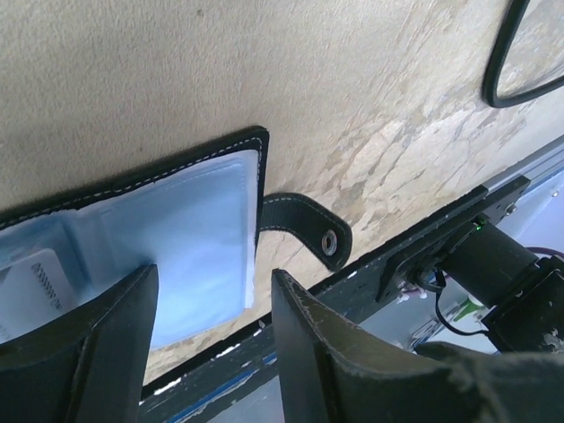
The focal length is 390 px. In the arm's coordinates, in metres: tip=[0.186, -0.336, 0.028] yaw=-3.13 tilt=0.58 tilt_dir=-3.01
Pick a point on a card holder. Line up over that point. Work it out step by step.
Card holder: pixel (117, 183)
Where the gripper would land: (204, 263)
Gap right in the picture ≈ -0.022 m
Gap up in the picture ≈ 0.044 m
Picture right, in the arm's axes = (cos(yaw), sin(yaw)) = (cos(-3.13), sin(-3.13)) = (-1.000, -0.012)
Picture up, in the arm's axes = (-sin(yaw), cos(yaw)) = (0.012, -1.000)
Move = gap right * picture right + gap up * picture up = -0.022 * (-1.000, -0.012) + 0.044 * (0.012, -1.000) = (0.023, -0.044) m
Target = tip + move = (0.186, -0.336) + (0.023, -0.044) = (0.209, -0.380) m
Distance to move = sqrt(0.023^2 + (-0.044)^2) = 0.050 m
Lined up to begin with (within 0.02 m)? 0.050 >= 0.02, so no
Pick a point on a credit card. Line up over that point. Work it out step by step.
Credit card: pixel (31, 293)
Where the gripper would land: (204, 263)
Gap right in the picture ≈ -0.057 m
Gap up in the picture ≈ 0.023 m (as if seen from straight overhead; perspective puts the point's pixel below the landing spot)
Picture right, in the arm's axes = (cos(yaw), sin(yaw)) = (cos(-3.13), sin(-3.13)) = (-1.000, -0.012)
Picture up, in the arm's axes = (-sin(yaw), cos(yaw)) = (0.012, -1.000)
Move = gap right * picture right + gap up * picture up = -0.057 * (-1.000, -0.012) + 0.023 * (0.012, -1.000) = (0.057, -0.022) m
Target = tip + move = (0.186, -0.336) + (0.057, -0.022) = (0.243, -0.358) m
Distance to move = sqrt(0.057^2 + (-0.022)^2) = 0.061 m
Lined up to begin with (within 0.02 m)? 0.061 >= 0.02, so no
